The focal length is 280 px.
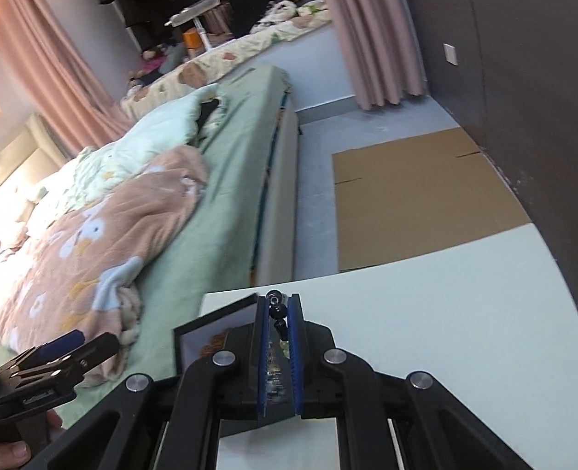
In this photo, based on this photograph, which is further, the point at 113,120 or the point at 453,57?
the point at 113,120

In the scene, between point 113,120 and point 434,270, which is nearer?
point 434,270

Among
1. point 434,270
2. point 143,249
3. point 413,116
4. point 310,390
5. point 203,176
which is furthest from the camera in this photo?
point 413,116

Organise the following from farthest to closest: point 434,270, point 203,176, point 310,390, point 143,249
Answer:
1. point 203,176
2. point 143,249
3. point 434,270
4. point 310,390

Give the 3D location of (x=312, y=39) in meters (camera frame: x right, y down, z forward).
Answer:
(0.142, -1.088, 1.311)

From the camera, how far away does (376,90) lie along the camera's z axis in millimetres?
1354

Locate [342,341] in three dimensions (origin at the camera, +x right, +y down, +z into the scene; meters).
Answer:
(0.055, 0.108, 0.270)

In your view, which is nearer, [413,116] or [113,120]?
[413,116]

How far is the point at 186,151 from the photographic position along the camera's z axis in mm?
640

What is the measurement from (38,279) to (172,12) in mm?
2322

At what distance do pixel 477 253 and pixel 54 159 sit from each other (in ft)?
8.889

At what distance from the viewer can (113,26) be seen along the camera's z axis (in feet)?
5.195

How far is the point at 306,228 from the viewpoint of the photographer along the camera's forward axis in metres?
1.069

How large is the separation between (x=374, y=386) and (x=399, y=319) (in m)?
0.220

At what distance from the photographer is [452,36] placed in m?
0.812

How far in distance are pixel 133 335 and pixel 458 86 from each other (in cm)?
143.5

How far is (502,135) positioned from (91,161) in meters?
1.685

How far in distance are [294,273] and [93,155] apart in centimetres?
106.5

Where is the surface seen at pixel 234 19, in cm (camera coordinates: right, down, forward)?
(-32.9, -137.2, 139.3)

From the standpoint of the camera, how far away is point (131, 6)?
1.257 m

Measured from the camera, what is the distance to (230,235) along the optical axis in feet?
1.676

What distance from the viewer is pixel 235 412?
6.6 cm

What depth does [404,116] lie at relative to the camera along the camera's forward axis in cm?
137.2
